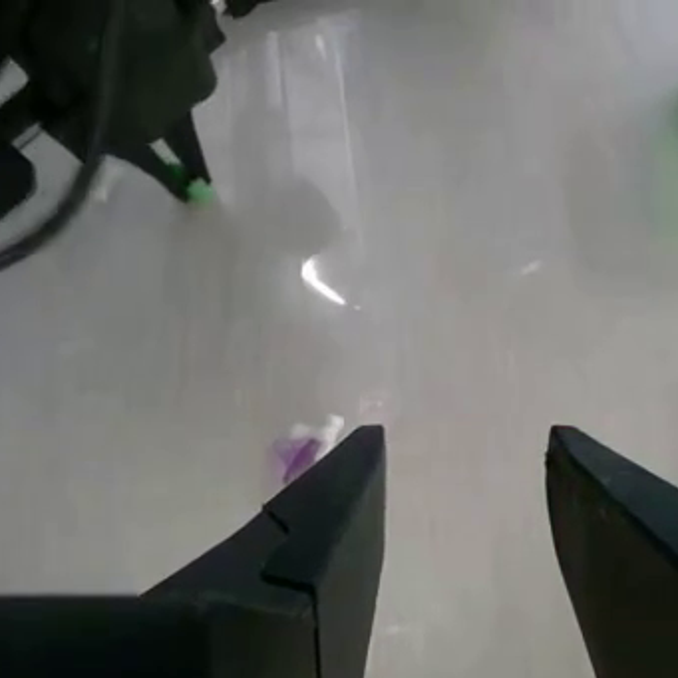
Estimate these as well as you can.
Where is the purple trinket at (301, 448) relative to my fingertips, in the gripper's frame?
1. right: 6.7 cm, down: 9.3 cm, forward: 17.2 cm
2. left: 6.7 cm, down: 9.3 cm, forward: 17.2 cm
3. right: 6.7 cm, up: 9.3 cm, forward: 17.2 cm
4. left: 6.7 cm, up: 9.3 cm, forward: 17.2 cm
2
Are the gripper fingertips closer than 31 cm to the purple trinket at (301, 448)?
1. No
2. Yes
2
